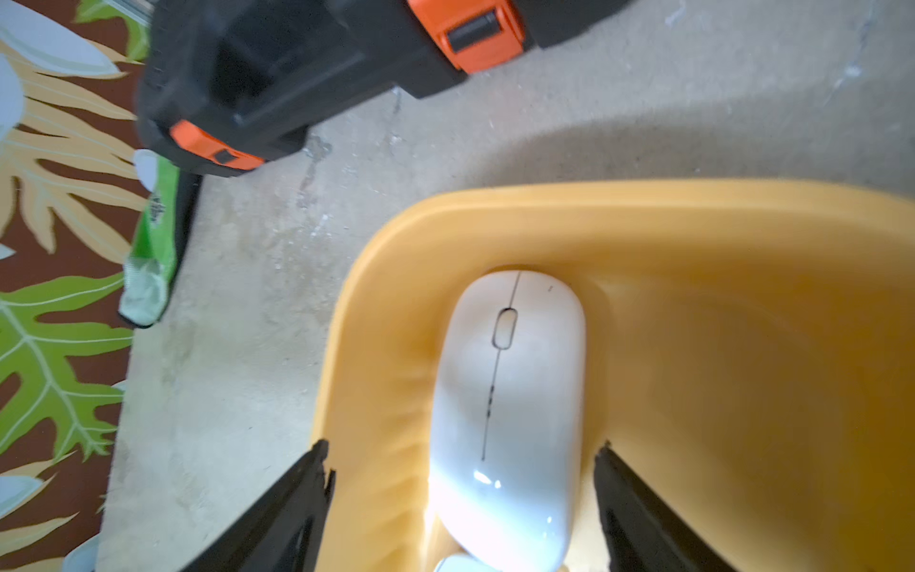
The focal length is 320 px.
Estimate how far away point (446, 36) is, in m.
0.14
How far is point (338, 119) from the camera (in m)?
0.24
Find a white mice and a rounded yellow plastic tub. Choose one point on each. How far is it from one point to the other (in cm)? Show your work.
White mice: pixel (510, 384), depth ~ 11.7 cm
Rounded yellow plastic tub: pixel (764, 366), depth ~ 10.4 cm
Offset in the image plane ~ 8.1 cm
Depth offset = 11.7 - 10.4 = 1.3 cm
Total distance = sqrt(offset in the image plane**2 + depth offset**2) = sqrt(8.1**2 + 1.3**2) = 8.2 cm
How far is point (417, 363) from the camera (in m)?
0.15
